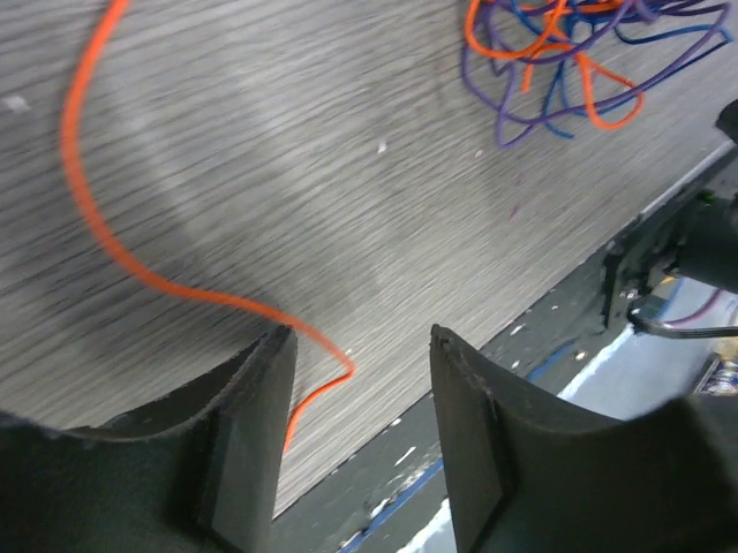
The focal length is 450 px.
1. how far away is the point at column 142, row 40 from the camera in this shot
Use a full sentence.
The picture puts the point at column 142, row 40 at a depth of 0.096 m.
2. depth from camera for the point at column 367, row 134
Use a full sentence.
Along the camera's viewing axis, the point at column 367, row 134 is 0.141 m out.
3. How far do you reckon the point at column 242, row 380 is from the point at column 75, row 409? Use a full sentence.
The segment joining the point at column 242, row 380 and the point at column 75, row 409 has a length of 0.059 m.
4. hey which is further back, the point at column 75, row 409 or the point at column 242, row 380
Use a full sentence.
Comparing the point at column 75, row 409 with the point at column 242, row 380, the object at greater depth is the point at column 75, row 409.
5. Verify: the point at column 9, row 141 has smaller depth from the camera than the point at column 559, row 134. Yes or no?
yes
